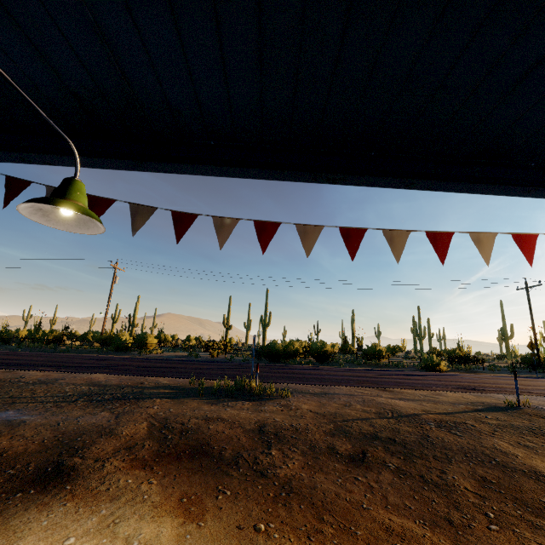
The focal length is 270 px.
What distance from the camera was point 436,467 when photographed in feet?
14.1

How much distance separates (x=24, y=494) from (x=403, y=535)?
4176 millimetres

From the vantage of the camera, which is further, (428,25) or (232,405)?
(232,405)

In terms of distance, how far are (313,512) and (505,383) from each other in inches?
632

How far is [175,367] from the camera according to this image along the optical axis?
549 inches

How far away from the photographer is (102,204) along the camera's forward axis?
10.6ft

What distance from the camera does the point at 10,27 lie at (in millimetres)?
2250

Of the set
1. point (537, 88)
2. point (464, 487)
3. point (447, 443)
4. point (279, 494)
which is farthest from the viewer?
point (447, 443)

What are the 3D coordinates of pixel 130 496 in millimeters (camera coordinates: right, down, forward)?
(-1614, 2554, 3102)

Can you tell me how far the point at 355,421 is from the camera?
627 cm

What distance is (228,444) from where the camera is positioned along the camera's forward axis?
4727 millimetres

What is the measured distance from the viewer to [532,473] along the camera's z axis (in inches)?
168

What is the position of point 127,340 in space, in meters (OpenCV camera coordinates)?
(-13.46, 6.28, 25.27)

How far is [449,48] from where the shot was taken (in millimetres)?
2197

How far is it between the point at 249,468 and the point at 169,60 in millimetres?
4985

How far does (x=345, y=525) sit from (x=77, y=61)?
5341 millimetres

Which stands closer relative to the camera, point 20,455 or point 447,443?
point 20,455

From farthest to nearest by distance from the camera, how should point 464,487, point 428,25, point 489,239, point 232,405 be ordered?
point 232,405 → point 464,487 → point 489,239 → point 428,25

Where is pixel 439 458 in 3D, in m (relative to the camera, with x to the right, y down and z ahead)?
(2.85, 3.17, 4.65)

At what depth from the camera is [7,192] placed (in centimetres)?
321

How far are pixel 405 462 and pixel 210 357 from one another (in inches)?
759

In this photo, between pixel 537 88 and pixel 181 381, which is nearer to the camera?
pixel 537 88

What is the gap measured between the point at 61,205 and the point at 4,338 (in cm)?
3013
